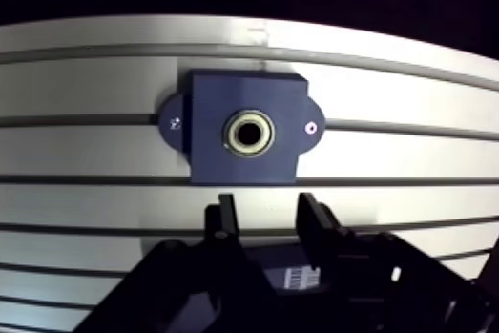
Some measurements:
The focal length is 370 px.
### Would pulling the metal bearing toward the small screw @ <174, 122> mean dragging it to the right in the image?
no

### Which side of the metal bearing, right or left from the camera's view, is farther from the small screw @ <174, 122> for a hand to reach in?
right

